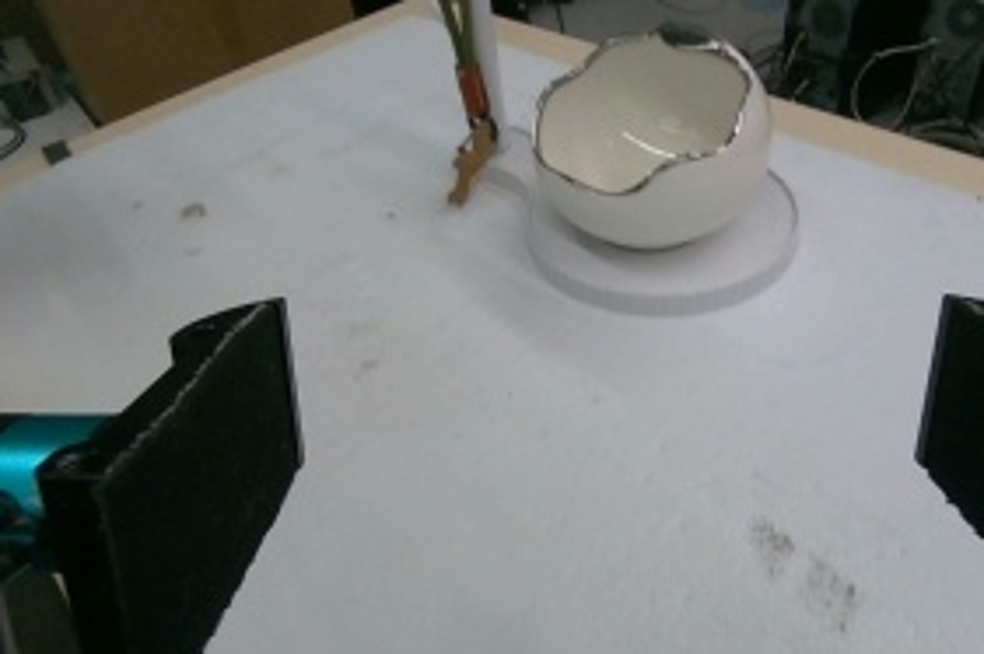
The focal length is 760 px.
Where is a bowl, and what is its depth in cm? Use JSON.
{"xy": [656, 120], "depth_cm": 45.7}
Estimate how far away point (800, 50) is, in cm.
171.7
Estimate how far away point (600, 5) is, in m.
2.533
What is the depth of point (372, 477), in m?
0.357
